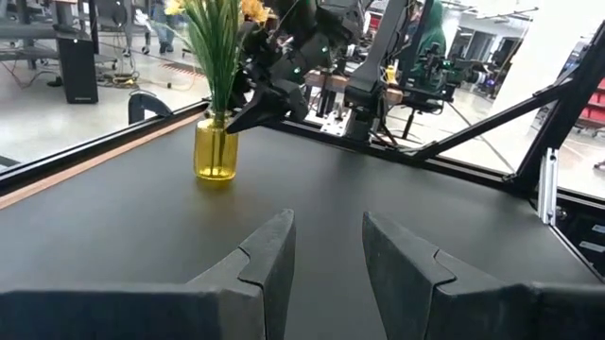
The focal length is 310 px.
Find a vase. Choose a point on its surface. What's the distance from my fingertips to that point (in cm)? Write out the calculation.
Where the fingertips would meet: pixel (332, 226), depth ≈ 11.0 cm
Vase: pixel (215, 150), depth ≈ 42.7 cm
Forward = object depth - fingertip depth = 42.7 - 11.0 = 31.7 cm
Right of the fingertips ≈ -13.5 cm
Down from the fingertips ≈ -5.0 cm
Total distance = √(forward² + right² + down²) = √(31.7² + (-13.5)² + (-5.0)²) = 34.8 cm
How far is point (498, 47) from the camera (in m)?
3.711
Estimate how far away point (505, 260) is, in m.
0.421
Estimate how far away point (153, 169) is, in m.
0.463
